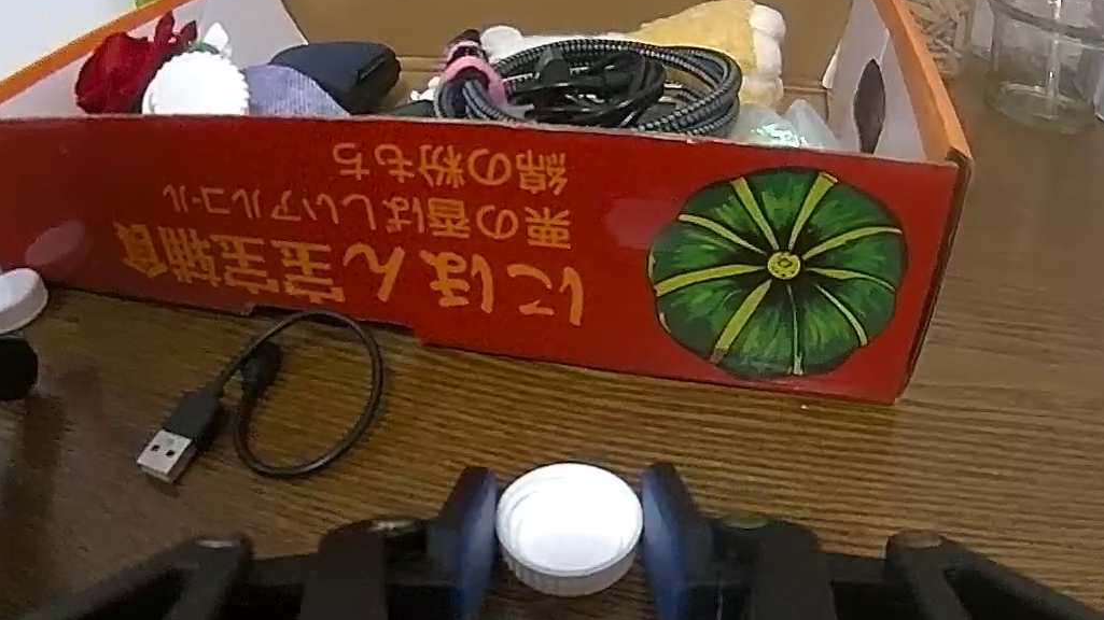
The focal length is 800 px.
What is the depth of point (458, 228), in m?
0.191
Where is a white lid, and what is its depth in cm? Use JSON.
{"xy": [570, 523], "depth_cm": 14.2}
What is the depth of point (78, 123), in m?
0.200
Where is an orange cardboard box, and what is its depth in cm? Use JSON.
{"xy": [582, 245], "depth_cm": 18.6}
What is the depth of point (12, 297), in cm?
23.6
